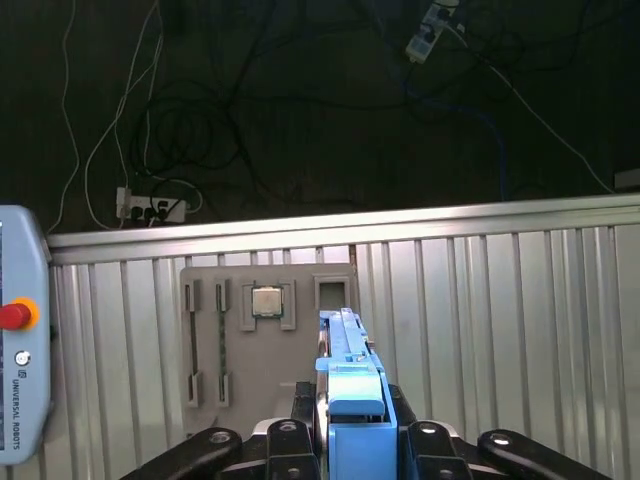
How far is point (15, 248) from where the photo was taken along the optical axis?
442 mm

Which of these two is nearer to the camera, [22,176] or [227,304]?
[227,304]

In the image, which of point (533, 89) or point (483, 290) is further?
point (533, 89)

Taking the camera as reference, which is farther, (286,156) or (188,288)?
(286,156)

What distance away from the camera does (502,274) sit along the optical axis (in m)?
0.479

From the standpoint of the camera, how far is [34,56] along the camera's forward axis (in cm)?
134.0

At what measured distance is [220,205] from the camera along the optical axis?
51.63 inches

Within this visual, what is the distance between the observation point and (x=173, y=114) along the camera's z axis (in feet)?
4.327

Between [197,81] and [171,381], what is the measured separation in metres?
1.121

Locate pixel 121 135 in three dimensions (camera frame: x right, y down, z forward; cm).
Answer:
(-67.0, -36.9, 132.6)

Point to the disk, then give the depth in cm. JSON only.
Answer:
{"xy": [349, 363], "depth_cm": 14.6}

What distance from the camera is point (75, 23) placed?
1.335 meters

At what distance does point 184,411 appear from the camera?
0.465 meters

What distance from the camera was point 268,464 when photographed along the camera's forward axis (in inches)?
3.67

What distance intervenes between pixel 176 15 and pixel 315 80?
51.9cm

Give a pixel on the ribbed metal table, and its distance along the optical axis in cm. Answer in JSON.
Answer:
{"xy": [500, 301], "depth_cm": 47.9}

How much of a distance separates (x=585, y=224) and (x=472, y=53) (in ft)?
3.412

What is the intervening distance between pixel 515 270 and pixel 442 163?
898 millimetres

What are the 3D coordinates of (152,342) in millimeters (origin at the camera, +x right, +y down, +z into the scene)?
(-204, 119, 479)
